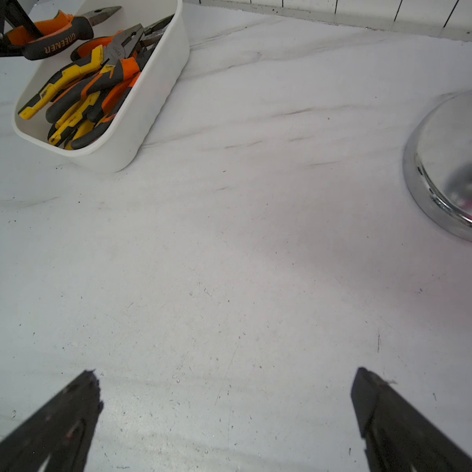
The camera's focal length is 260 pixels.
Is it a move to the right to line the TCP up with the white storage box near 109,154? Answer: no
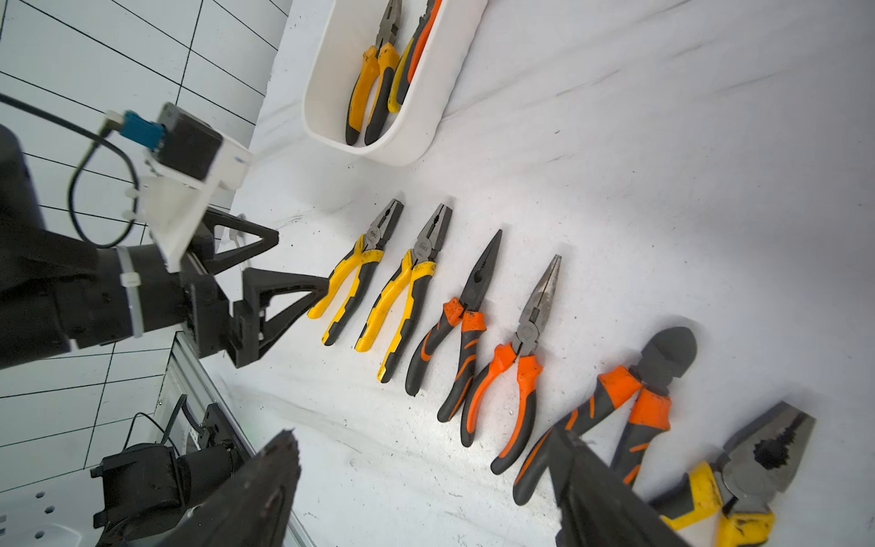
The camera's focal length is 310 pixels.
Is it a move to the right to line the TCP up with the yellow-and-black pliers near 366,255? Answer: no
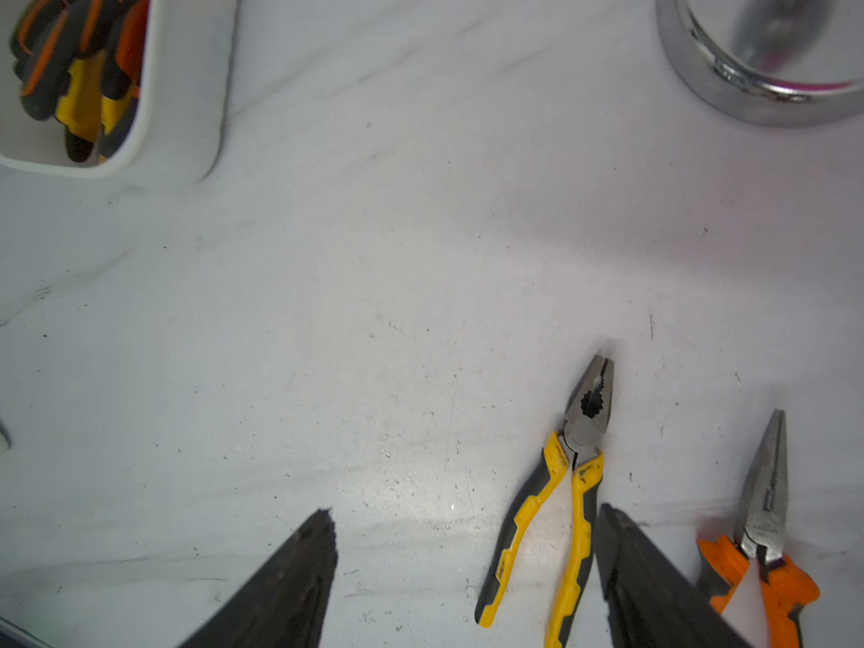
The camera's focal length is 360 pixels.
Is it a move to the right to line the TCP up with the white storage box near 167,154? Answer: no
